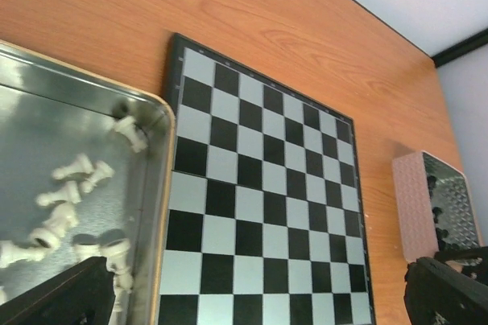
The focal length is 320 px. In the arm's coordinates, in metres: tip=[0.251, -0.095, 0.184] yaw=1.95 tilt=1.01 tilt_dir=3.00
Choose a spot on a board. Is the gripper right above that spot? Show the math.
Board: at (258, 186)
Going straight down, the gripper lands at: (115, 284)
Offset right in the picture ≈ 0.121 m
Offset up in the picture ≈ 0.093 m
Picture right, in the arm's axes = (cos(yaw), sin(yaw)) = (cos(1.95), sin(1.95)) = (-0.370, 0.929)
Picture up, in the arm's axes = (-sin(yaw), cos(yaw)) = (-0.929, -0.370)
Move = offset right · picture right + offset up · picture up = 0.121 · (-0.370, 0.929) + 0.093 · (-0.929, -0.370) = (-0.131, 0.078) m
New position = tip + move = (0.251, -0.095) + (-0.131, 0.078) = (0.120, -0.017) m
Length of the move = √((-0.131)² + 0.078²) = 0.152 m
Lined up (within 0.02 m)? 0.152 ≥ 0.02, so no
